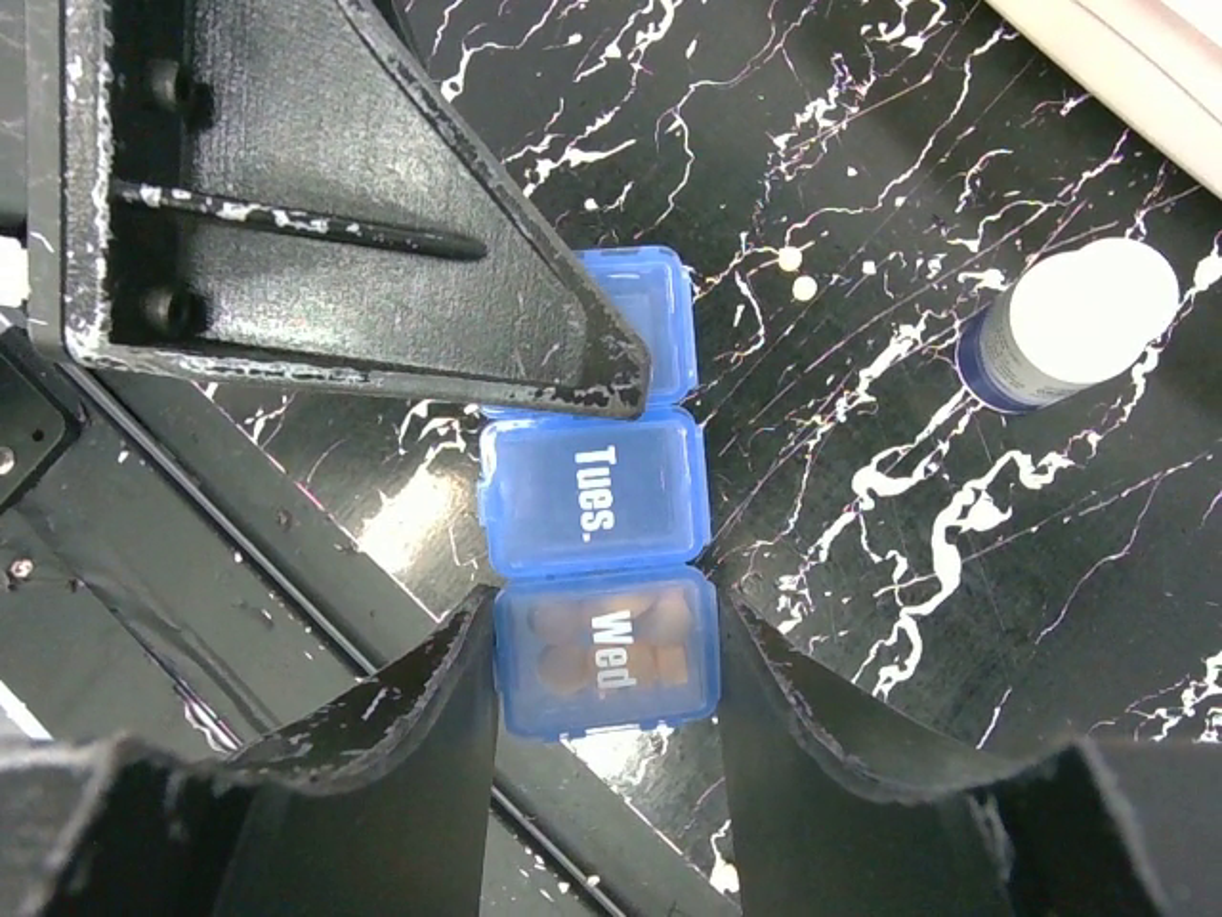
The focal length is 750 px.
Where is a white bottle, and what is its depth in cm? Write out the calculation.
Position in the image: (1064, 329)
Opposite edges: (961, 372), (1174, 274)
Apparent size = sqrt((1174 - 961)^2 + (372 - 274)^2) = 234 px
Actual size: about 8.7 cm
Distance from the camera = focal length * actual size / apparent size = 750 * 8.7 / 234 = 27.9 cm
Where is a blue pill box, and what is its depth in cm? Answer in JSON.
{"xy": [596, 553], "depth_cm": 13.1}
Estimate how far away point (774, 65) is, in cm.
36.4
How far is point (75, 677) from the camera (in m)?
0.350
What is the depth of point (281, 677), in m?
0.345
